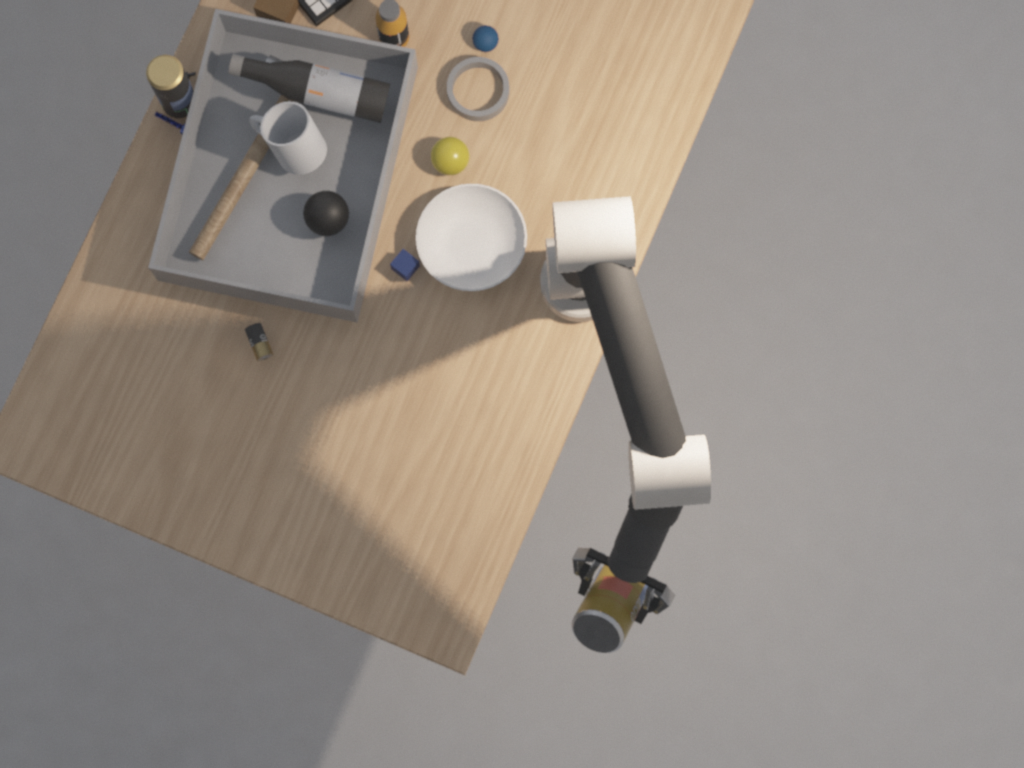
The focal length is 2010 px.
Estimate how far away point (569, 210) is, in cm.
243.0
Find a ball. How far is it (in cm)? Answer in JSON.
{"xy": [485, 38], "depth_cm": 297.6}
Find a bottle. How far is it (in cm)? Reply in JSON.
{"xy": [317, 86], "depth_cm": 290.9}
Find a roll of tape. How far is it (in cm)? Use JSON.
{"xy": [471, 65], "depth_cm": 299.4}
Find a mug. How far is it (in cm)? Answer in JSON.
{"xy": [292, 137], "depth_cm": 296.5}
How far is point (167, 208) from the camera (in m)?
2.890
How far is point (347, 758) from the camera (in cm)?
368.6
